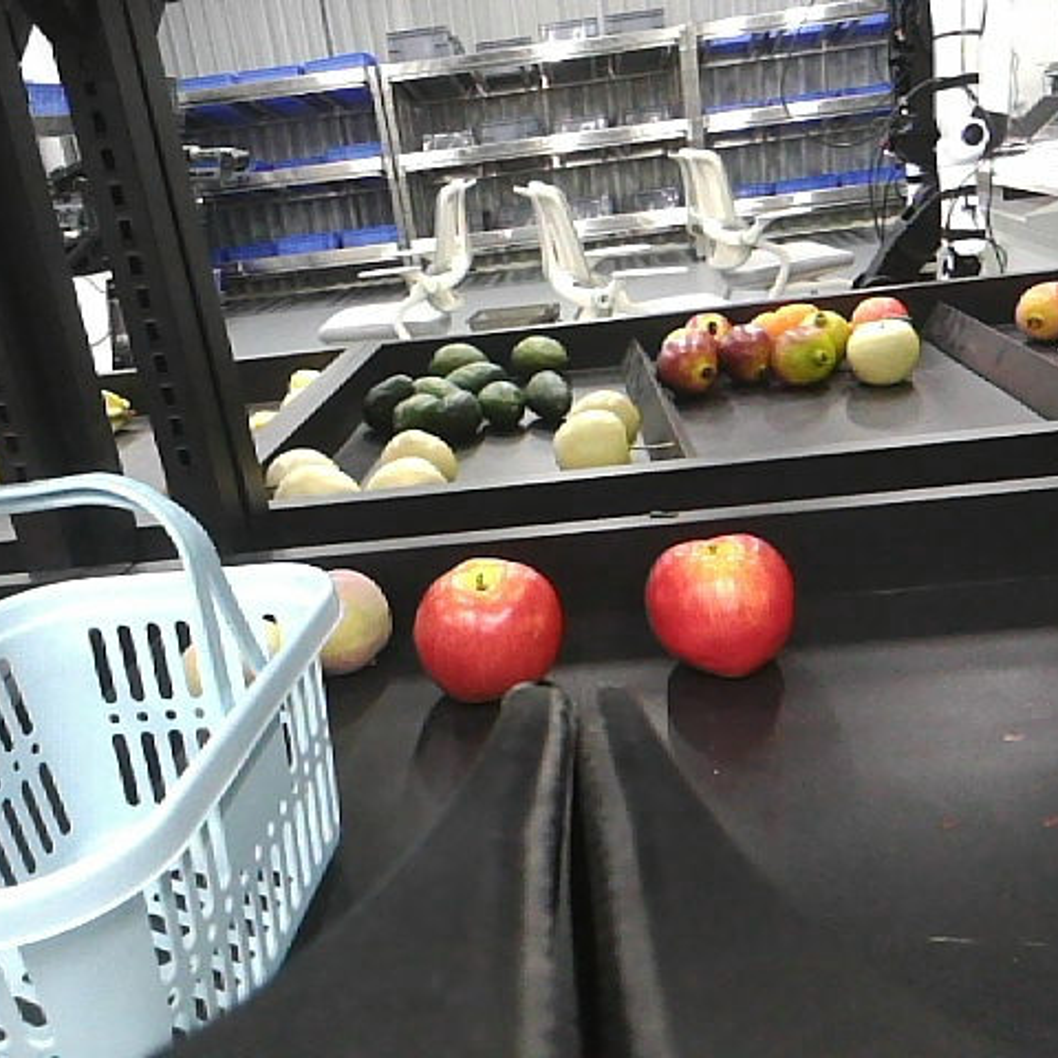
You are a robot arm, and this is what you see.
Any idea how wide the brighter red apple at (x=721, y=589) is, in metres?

Approx. 0.095 metres.

